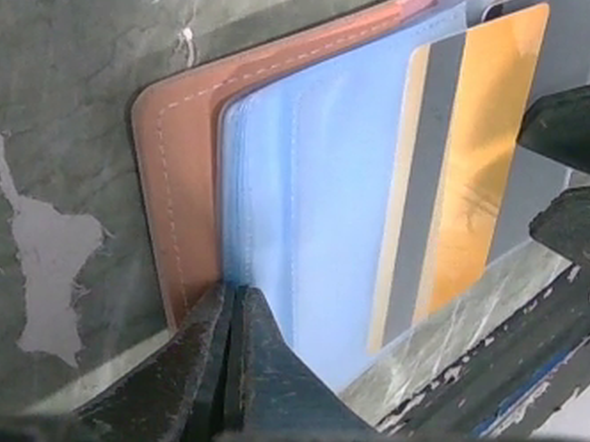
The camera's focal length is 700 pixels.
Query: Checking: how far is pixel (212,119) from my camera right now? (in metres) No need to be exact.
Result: Depth: 0.12 metres.
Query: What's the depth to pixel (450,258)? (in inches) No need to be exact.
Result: About 8 inches from the camera.
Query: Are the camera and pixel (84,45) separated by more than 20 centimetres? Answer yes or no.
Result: no
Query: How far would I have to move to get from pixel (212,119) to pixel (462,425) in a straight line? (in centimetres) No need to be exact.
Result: About 22 centimetres apart.
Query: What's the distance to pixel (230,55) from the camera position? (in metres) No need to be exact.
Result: Looks like 0.13 metres.
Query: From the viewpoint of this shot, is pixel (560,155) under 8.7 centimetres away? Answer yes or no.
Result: no
